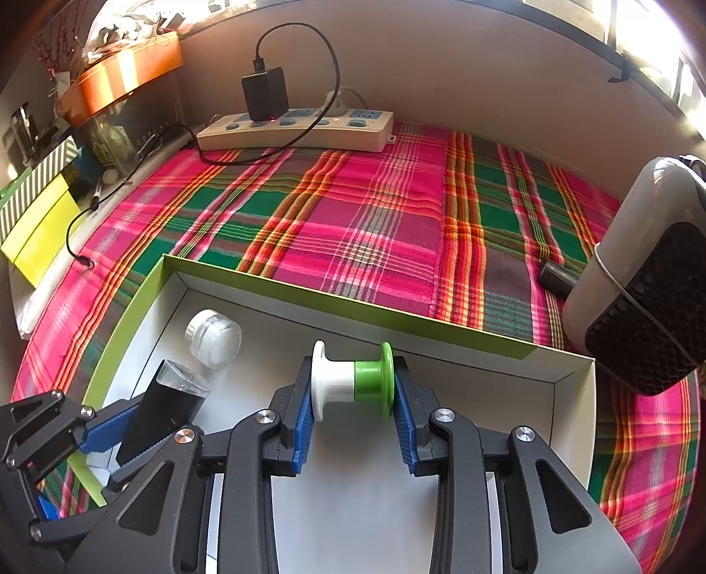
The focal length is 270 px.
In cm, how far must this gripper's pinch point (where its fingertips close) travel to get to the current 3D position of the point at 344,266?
6.6

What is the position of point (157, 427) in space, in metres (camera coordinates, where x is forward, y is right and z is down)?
(0.088, -0.087, 0.059)

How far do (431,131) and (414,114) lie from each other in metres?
0.042

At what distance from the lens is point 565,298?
147 millimetres

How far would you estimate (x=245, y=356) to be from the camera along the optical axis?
134 millimetres

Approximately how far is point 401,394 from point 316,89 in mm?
398

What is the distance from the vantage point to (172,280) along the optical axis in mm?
144

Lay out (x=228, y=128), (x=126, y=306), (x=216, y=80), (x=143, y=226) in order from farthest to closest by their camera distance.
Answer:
(x=216, y=80) > (x=228, y=128) > (x=143, y=226) > (x=126, y=306)

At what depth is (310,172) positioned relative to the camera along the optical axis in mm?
231

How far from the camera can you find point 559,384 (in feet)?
0.351

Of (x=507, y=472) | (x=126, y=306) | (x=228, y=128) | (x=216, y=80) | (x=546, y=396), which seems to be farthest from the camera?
(x=216, y=80)

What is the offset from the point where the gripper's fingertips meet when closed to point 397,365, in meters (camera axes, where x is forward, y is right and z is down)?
(-0.022, 0.018, -0.008)

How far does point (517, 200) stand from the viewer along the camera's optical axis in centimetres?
21.1

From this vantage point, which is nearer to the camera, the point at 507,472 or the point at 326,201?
the point at 507,472

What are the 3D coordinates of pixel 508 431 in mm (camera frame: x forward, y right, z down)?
(106, 78, 67)

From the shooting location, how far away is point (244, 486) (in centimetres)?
5.0

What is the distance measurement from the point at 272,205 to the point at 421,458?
202 mm

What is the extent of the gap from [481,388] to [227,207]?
23.1 centimetres

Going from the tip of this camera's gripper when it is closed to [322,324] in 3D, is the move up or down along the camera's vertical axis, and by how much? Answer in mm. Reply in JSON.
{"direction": "up", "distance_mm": 22}

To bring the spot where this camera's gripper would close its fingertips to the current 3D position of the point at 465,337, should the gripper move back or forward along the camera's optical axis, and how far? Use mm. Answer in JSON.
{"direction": "back", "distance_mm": 23}

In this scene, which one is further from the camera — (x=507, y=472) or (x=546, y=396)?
(x=546, y=396)

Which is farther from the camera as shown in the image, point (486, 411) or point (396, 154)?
point (396, 154)

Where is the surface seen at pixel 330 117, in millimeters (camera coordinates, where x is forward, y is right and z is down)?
(260, -23, -203)

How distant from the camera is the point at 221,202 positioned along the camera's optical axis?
217mm

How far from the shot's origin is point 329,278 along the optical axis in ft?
0.529

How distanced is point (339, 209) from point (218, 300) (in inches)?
4.32

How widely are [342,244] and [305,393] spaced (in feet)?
0.358
